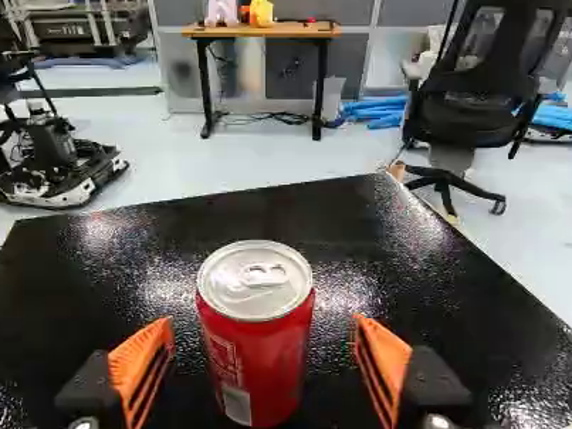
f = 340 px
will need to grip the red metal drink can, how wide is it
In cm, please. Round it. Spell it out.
five centimetres
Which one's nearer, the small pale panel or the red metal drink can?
the red metal drink can
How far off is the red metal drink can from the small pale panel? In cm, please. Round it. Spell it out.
five centimetres
